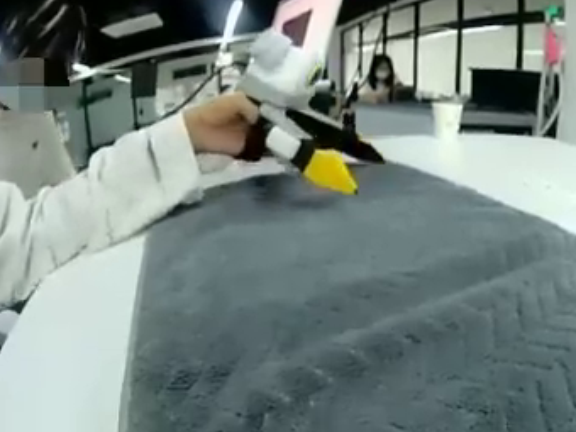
The estimated depth of the spot at (354,31) from the camera is 649 centimetres.
The estimated depth of the spot at (144,331) from the camera is 19 centimetres.
The estimated depth of the spot at (280,248) from the camera is 27 centimetres.
The estimated depth of the spot at (498,378) from the camera is 12 centimetres.
The estimated depth of the spot at (337,370) from the camera is 14 centimetres.
The estimated depth of the spot at (304,360) from the camera is 15 centimetres.
